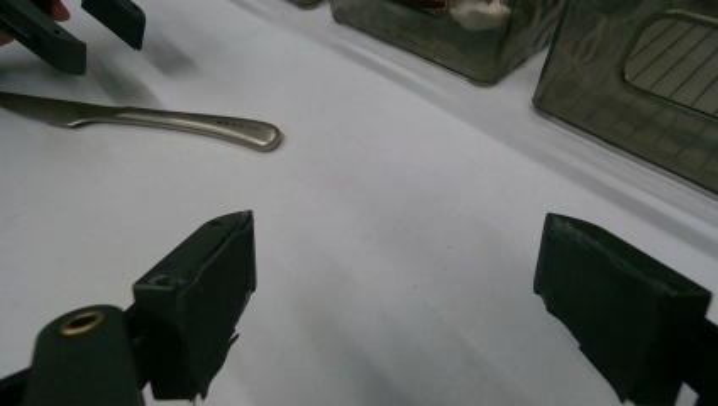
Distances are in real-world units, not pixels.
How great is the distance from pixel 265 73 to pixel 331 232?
0.470 feet

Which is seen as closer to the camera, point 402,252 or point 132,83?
point 402,252

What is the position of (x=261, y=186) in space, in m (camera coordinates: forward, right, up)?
(0.182, -0.048, 0.008)

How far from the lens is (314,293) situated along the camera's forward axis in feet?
0.470

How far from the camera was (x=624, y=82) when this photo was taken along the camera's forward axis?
0.511 feet

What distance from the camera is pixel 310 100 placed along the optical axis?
8.83 inches

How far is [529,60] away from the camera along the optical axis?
229 millimetres

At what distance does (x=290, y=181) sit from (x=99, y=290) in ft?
0.307

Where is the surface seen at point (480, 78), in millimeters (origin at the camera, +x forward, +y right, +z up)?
(215, 71, 73)

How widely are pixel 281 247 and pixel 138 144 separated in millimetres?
123

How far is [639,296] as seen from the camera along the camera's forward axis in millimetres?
64

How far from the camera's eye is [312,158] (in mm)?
192

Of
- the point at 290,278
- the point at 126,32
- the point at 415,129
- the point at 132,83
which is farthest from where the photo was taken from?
the point at 132,83

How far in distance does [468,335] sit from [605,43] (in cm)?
13.3

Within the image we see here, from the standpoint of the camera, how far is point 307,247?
0.515 feet

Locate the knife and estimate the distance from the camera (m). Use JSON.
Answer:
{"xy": [153, 119], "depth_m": 0.220}

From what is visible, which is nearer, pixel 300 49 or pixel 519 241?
pixel 519 241

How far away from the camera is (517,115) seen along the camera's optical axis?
198 mm
